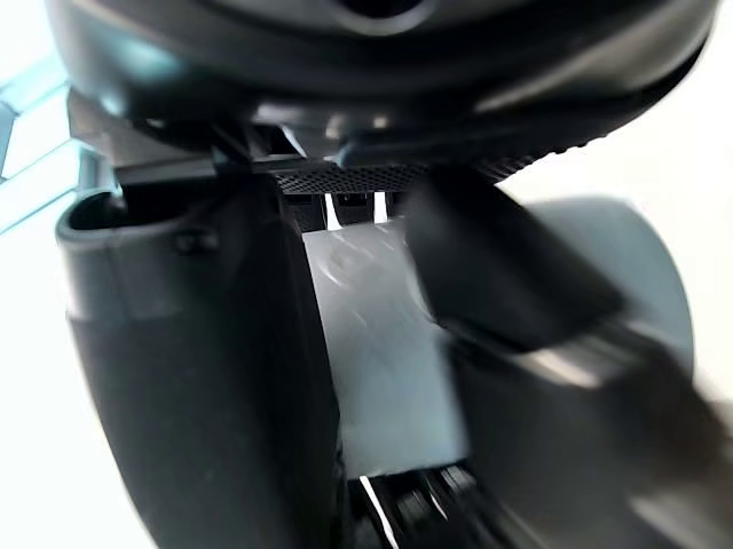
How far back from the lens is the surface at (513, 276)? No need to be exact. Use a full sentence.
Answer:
The surface at (513, 276) lies at roughly 6 centimeters from the camera.
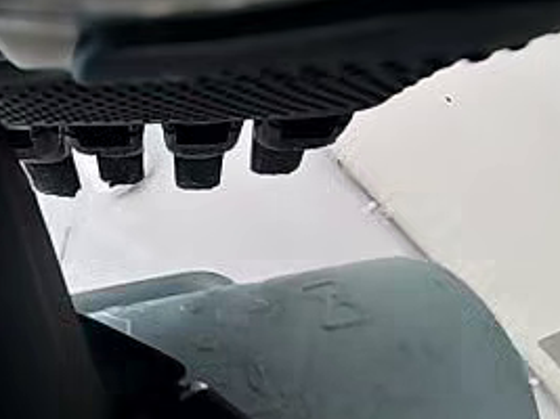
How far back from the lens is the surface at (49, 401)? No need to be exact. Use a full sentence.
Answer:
The surface at (49, 401) lies at roughly 5 centimeters from the camera.
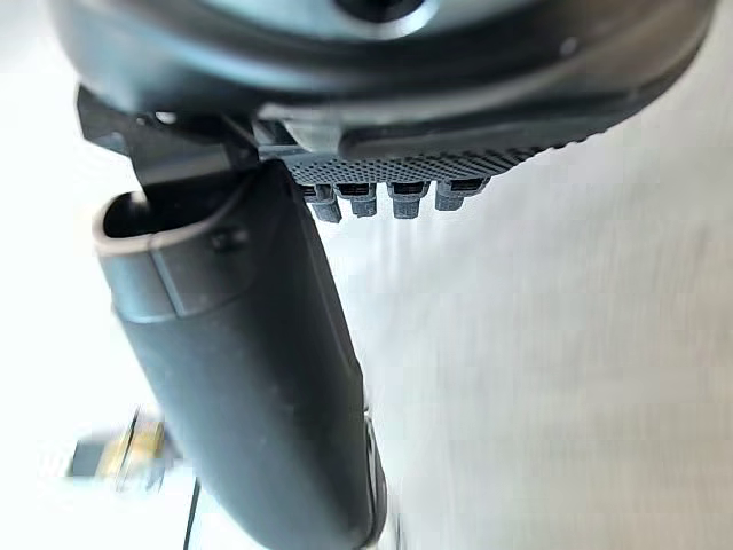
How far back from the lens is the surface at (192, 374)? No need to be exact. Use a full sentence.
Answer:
The surface at (192, 374) lies at roughly 5 centimeters from the camera.
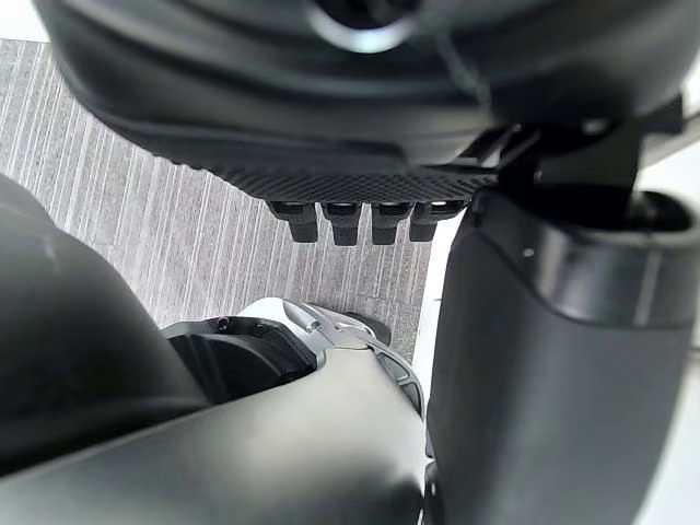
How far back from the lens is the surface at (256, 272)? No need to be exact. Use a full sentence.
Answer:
The surface at (256, 272) lies at roughly 62 centimeters from the camera.
